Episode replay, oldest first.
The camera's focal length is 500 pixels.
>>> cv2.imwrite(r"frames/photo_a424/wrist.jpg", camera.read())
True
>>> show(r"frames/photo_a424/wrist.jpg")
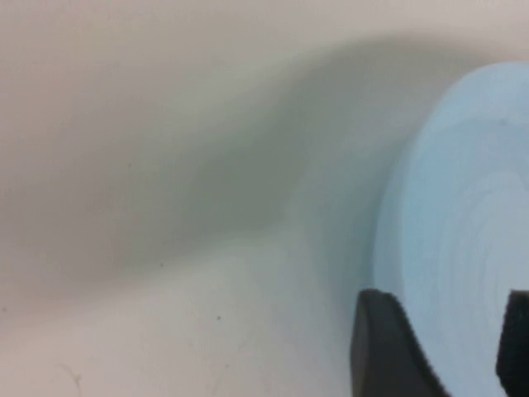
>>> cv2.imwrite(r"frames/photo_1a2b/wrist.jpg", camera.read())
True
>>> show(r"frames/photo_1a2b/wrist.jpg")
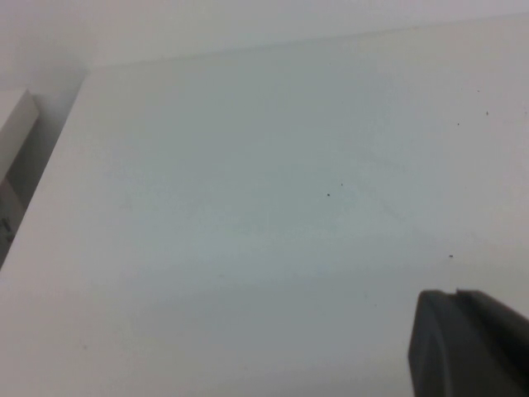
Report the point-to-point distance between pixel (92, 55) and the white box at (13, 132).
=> 13.3 centimeters
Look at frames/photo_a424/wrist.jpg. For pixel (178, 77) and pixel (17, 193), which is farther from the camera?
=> Pixel (178, 77)
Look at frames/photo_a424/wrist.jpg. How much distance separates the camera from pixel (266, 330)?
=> 19.7 centimeters
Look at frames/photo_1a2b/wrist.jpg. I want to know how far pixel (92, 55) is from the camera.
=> 61.3 centimeters
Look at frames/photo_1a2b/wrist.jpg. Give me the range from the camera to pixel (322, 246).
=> 35.2 centimeters
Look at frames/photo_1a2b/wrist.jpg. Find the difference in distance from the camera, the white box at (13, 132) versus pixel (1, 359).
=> 24.0 centimeters
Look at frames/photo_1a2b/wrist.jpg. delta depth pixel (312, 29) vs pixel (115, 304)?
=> 26.7 centimeters
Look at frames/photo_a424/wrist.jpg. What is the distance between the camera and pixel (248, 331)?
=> 19.3 centimeters
